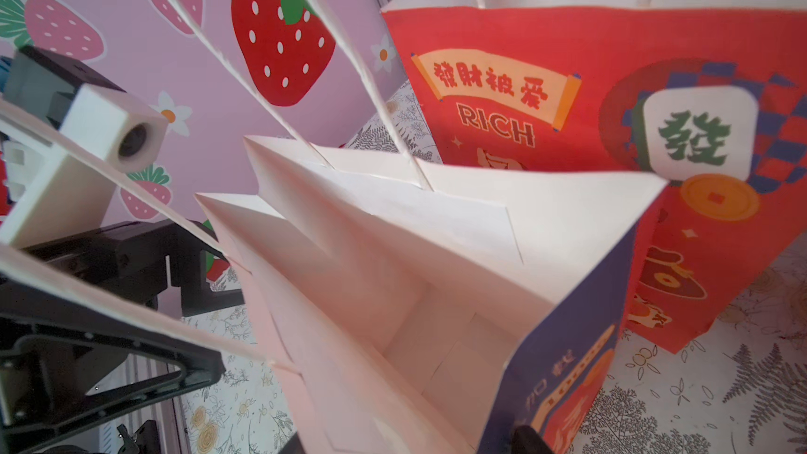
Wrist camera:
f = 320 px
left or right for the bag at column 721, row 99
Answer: right
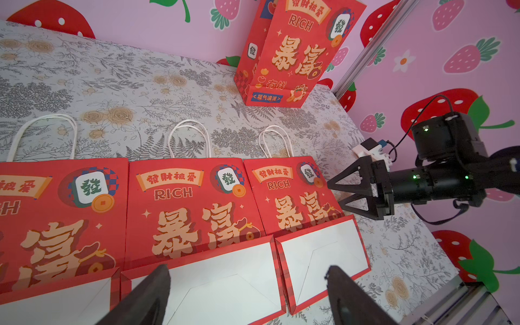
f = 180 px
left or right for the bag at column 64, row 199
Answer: left
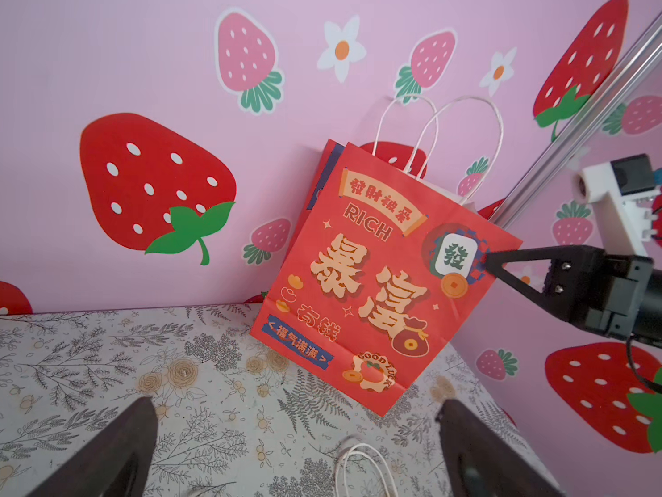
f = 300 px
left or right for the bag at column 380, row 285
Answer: right
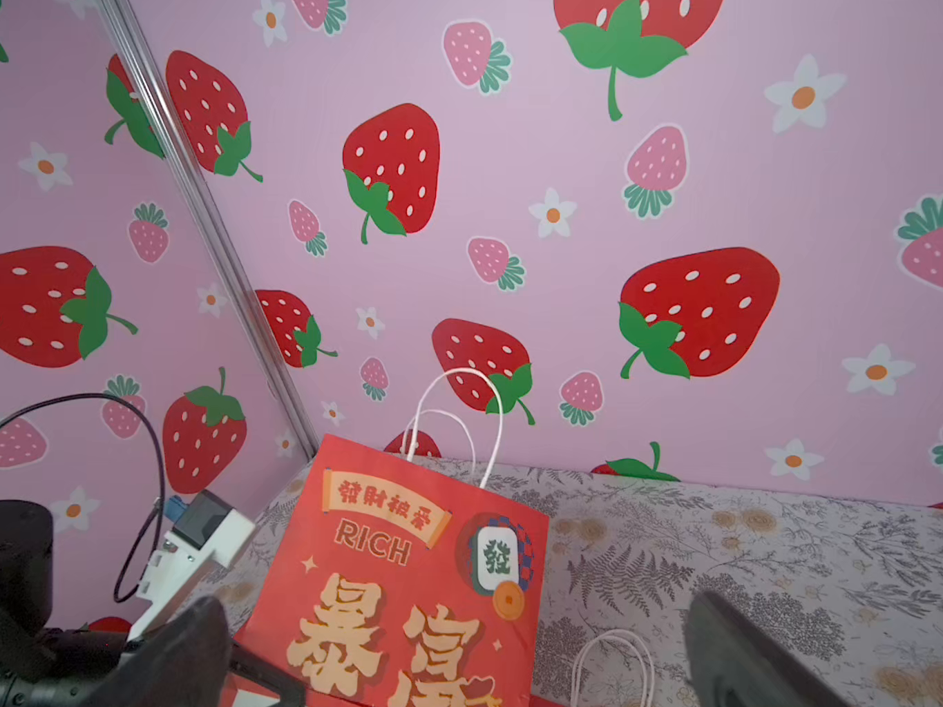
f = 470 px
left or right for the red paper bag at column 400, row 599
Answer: left
